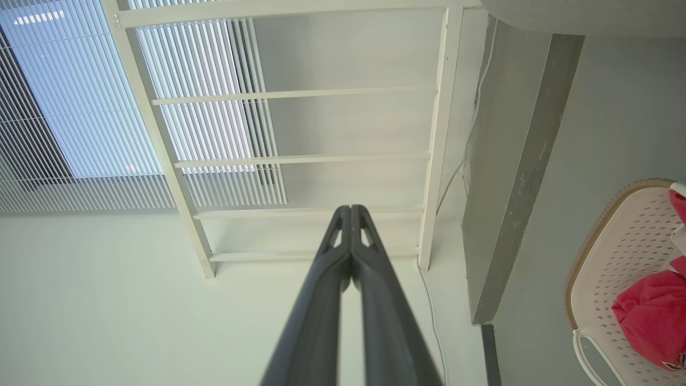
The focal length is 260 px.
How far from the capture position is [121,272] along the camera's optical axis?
1075 millimetres

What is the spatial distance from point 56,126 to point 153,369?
1.03 m

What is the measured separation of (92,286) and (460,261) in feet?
4.94

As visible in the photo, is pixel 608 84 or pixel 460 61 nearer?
pixel 608 84

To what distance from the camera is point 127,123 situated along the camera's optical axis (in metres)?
0.98

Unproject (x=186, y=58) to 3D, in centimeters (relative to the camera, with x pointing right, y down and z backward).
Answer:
(-46.1, -39.6, -75.1)

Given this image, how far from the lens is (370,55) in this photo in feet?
2.85

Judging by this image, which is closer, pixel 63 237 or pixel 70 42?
pixel 70 42

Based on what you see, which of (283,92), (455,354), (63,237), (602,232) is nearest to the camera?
(602,232)

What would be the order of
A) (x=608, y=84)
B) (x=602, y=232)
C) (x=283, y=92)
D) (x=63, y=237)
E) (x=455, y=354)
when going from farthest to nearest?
(x=63, y=237), (x=455, y=354), (x=283, y=92), (x=608, y=84), (x=602, y=232)

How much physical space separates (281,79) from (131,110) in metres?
0.59

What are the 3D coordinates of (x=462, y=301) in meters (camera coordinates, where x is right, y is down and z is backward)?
(0.428, 0.392, -0.949)

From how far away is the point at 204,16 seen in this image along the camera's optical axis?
630mm

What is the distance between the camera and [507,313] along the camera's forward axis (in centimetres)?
83.5

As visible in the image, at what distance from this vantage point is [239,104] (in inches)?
31.69

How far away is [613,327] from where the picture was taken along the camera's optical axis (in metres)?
0.38

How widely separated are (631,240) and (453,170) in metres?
0.69

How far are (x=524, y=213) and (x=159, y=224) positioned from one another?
4.509ft

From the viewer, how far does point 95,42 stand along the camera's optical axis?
825 millimetres

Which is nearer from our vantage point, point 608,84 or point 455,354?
point 608,84

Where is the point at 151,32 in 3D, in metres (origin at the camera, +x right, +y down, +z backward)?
(-0.542, -0.454, -0.712)

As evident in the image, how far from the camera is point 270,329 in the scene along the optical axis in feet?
3.13

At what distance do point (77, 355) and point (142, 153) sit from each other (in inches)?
32.79
